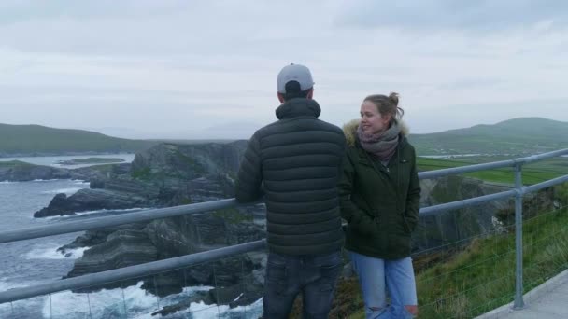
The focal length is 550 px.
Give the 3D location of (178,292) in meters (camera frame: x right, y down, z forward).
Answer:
(-0.58, 0.74, 3.08)

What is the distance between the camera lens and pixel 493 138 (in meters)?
79.4

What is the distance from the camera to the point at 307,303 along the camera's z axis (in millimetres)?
2949

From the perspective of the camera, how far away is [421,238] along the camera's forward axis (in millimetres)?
4680

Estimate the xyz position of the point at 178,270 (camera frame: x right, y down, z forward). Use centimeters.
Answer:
(-57, 61, 302)

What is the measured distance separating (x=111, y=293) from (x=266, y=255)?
2.75 ft

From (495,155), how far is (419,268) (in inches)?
1909

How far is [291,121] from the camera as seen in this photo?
9.05 ft

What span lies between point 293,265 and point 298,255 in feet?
0.27

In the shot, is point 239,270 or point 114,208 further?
point 114,208

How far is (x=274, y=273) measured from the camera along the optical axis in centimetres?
290

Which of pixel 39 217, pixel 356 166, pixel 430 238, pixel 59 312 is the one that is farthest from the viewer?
pixel 39 217

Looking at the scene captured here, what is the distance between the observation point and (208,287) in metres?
3.22

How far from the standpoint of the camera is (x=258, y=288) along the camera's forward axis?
3336mm

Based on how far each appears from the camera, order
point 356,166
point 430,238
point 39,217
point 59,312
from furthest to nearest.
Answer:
1. point 39,217
2. point 430,238
3. point 356,166
4. point 59,312

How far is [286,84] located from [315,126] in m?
0.26

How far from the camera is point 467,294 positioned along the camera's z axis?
4852mm

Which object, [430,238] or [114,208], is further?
[114,208]

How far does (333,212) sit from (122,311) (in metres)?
1.20

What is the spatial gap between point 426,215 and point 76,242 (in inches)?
1628

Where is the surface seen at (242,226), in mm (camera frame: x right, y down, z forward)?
(-434, 698, 5793)

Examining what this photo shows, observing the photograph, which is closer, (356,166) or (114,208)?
(356,166)

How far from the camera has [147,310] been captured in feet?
9.52
